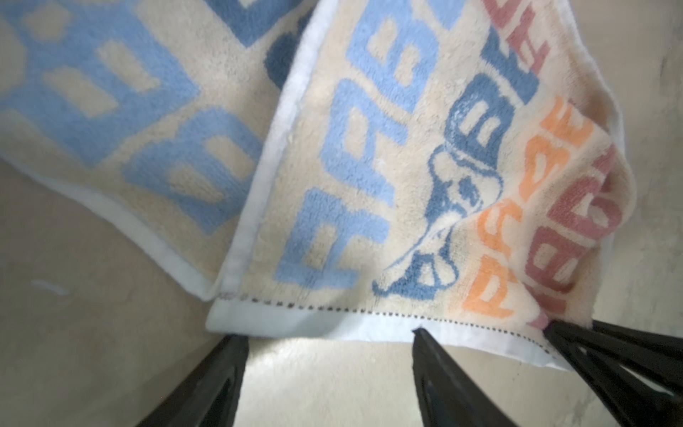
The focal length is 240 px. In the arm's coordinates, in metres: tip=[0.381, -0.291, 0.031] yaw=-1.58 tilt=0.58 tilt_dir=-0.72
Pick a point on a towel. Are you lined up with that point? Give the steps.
Towel: pixel (439, 200)
Going straight down, the gripper lands at: (320, 335)
Gap right in the picture ≈ 0.065 m
Gap up in the picture ≈ 0.053 m
Picture right, in the arm's axes = (cos(yaw), sin(yaw)) = (cos(-1.58), sin(-1.58)) = (-0.009, -1.000)
Picture up, in the arm's axes = (-sin(yaw), cos(yaw)) = (1.000, -0.009)
Move = gap right · picture right + gap up · picture up = 0.065 · (-0.009, -1.000) + 0.053 · (1.000, -0.009) = (0.052, -0.065) m
Goal = tip + move = (0.381, -0.291) + (0.052, -0.065) = (0.433, -0.356) m
Length of the move = √(0.052² + (-0.065)²) = 0.083 m
Lined up (within 0.02 m)? 0.083 ≥ 0.02, so no
